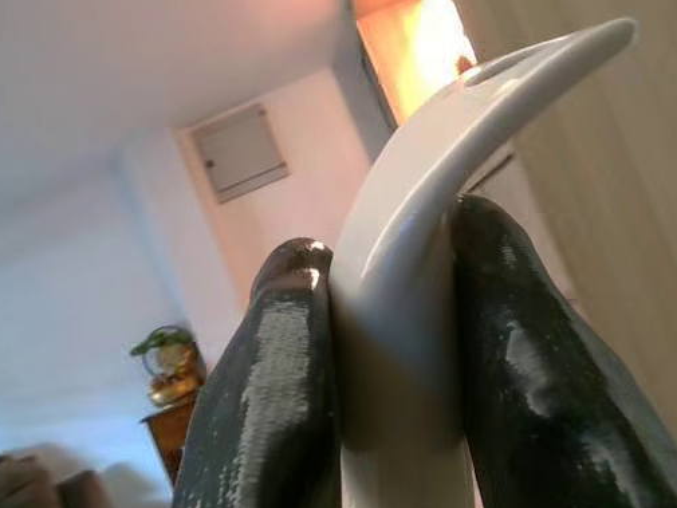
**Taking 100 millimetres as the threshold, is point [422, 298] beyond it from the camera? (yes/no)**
No

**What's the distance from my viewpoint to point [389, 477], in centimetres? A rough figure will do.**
8 centimetres

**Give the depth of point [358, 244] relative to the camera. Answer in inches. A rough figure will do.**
3 inches

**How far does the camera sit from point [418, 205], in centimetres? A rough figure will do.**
7 centimetres

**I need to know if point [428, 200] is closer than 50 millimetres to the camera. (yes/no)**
No

